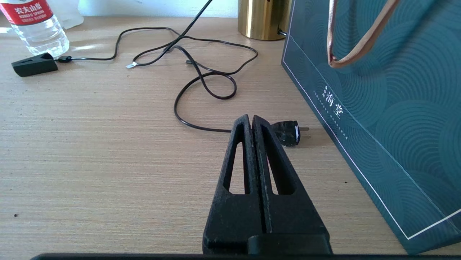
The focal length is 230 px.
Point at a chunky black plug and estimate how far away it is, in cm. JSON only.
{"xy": [288, 133], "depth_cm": 28.1}
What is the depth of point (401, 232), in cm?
20.6
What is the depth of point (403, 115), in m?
0.185
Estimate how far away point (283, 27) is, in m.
0.448
